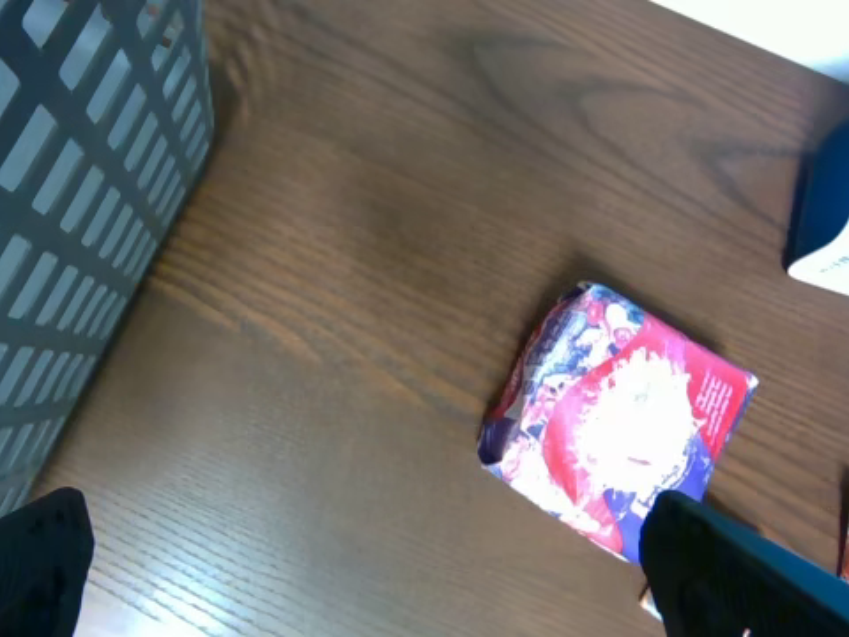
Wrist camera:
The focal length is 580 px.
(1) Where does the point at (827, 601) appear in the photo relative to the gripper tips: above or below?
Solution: below
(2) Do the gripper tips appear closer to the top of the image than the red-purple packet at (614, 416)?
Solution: no
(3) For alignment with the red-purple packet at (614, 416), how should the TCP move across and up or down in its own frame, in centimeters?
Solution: 14.1 centimeters to the right / 11.8 centimeters down
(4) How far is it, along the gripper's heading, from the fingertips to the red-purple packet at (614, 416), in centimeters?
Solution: 19.5 centimeters
